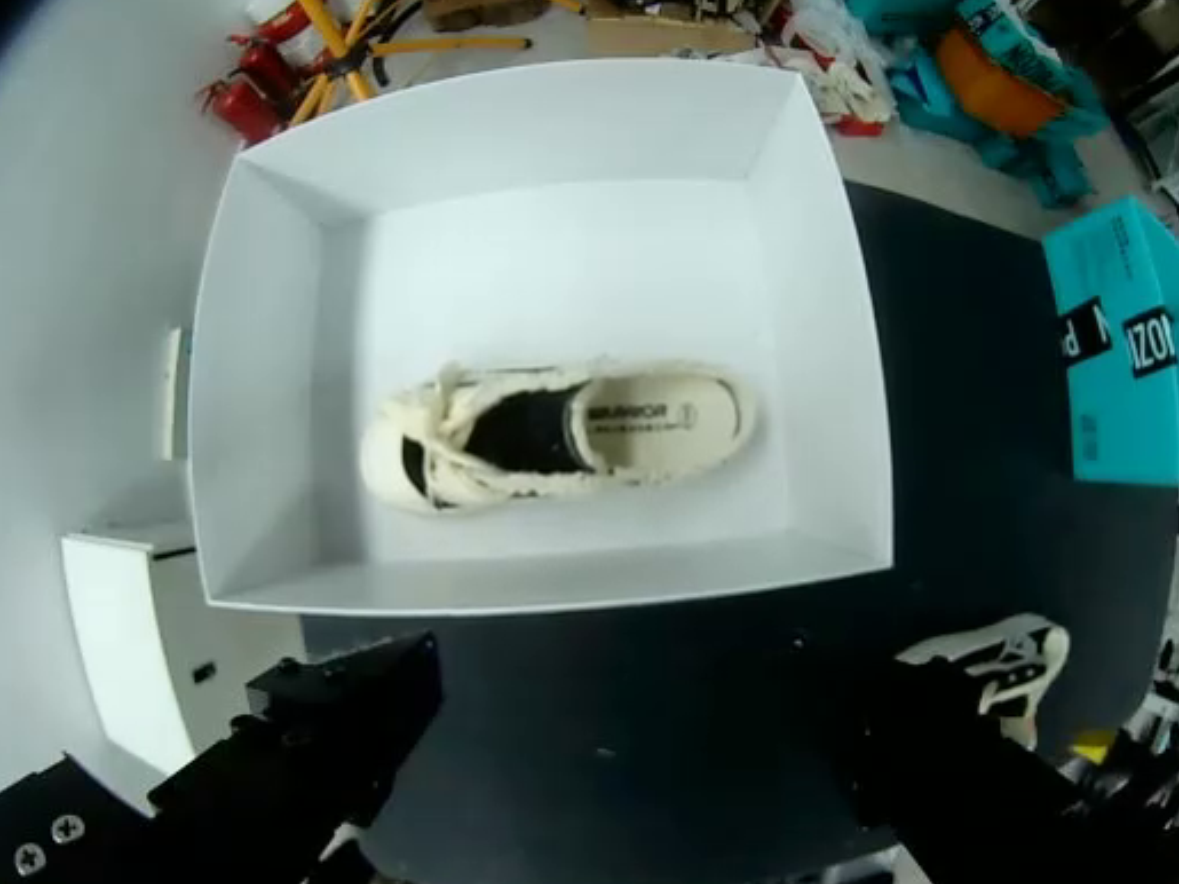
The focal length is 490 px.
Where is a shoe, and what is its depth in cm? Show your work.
Pixel: (472, 438)
Edge pixels: (552, 370), (562, 496)
Size in the image = √((562 − 552)² + (496 − 370)²) = 126 px
True size ≈ 6.7 cm
Depth = focal length × true size ÷ size in the image = 490 × 6.7 ÷ 126 = 26.1 cm
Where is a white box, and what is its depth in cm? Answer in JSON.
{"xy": [559, 214], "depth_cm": 33.9}
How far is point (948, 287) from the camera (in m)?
0.346
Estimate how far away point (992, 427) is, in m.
0.348
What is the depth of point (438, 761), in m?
0.344
